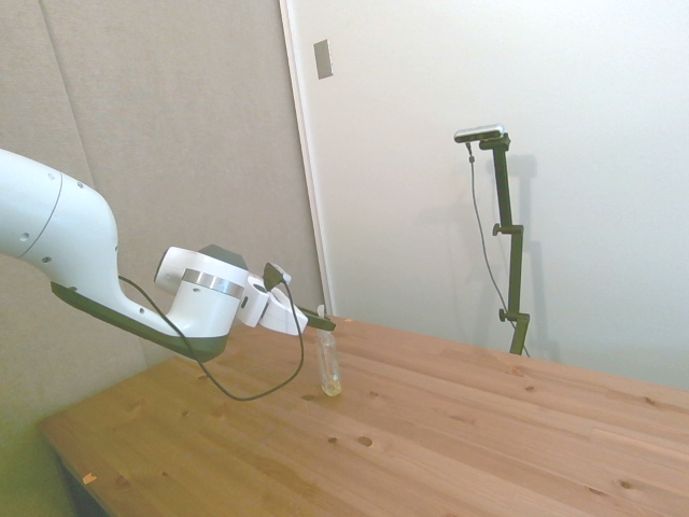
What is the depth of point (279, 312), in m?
0.73
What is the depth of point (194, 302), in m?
0.64
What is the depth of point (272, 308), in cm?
73.4
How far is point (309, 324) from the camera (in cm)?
84.0
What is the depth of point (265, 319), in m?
0.74
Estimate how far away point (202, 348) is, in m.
0.63
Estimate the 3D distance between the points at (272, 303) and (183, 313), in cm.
15.3
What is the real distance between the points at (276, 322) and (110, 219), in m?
0.32
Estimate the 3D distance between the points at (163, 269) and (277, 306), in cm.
19.5
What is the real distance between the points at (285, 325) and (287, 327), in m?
0.006
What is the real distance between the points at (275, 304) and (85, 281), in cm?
29.9
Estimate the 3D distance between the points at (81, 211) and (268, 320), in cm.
34.2
